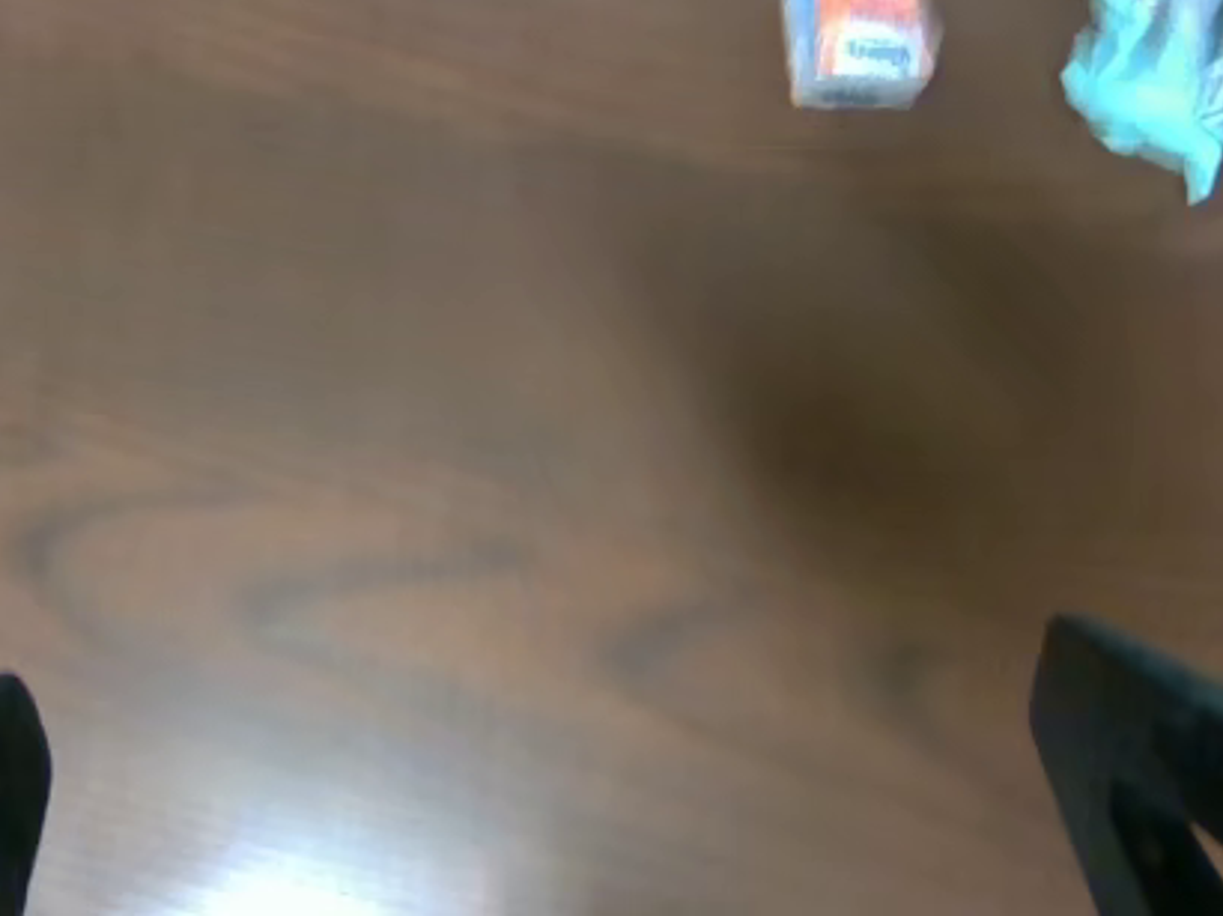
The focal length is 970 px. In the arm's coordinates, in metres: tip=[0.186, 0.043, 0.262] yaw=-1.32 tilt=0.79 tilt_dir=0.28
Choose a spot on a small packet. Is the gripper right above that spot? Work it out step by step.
Small packet: pixel (857, 19)
Where the gripper would land: (531, 739)
Error right in the image ≈ 0.141 m
Error up in the image ≈ 0.287 m
Image right, in the arm's axes = (cos(yaw), sin(yaw)) = (cos(-1.32), sin(-1.32)) = (0.248, -0.969)
Image up, in the arm's axes = (-sin(yaw), cos(yaw)) = (0.969, 0.248)
Move = error right × image right + error up × image up = 0.141 × (0.248, -0.969) + 0.287 × (0.969, 0.248) = (0.313, -0.065) m
Target = tip + move = (0.186, 0.043) + (0.313, -0.065) = (0.499, -0.022) m
Length of the move = √(0.313² + (-0.065)²) = 0.320 m
Lined up (within 0.02 m)? 0.320 ≥ 0.02, so no
